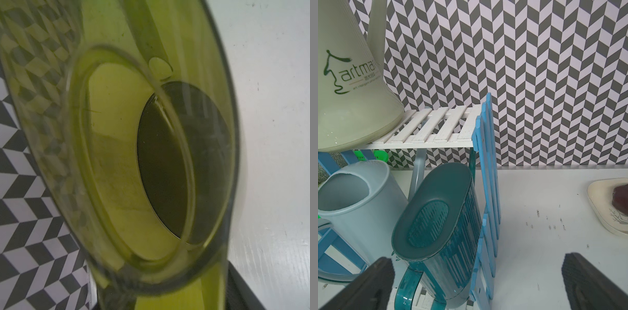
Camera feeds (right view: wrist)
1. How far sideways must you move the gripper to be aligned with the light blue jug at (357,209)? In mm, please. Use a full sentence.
Centering the tool tip on the light blue jug at (357,209) calls for a sideways translation of 131 millimetres to the left.
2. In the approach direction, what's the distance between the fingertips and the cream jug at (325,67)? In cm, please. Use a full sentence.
To be level with the cream jug at (325,67), the gripper must still advance 11.8 centimetres.
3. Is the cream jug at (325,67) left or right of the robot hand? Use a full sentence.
To grasp the cream jug at (325,67), the jaws have to slide left.
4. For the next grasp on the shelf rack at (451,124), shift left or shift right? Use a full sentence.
To line up with the shelf rack at (451,124), the gripper must shift left.
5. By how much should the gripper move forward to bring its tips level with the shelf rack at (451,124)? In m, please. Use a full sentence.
The along-axis distance from the fingertips to the shelf rack at (451,124) works out to 0.147 metres.
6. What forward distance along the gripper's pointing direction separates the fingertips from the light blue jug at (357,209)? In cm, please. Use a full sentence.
Along where the gripper points, the separation between its tips and the light blue jug at (357,209) is 10.6 centimetres.
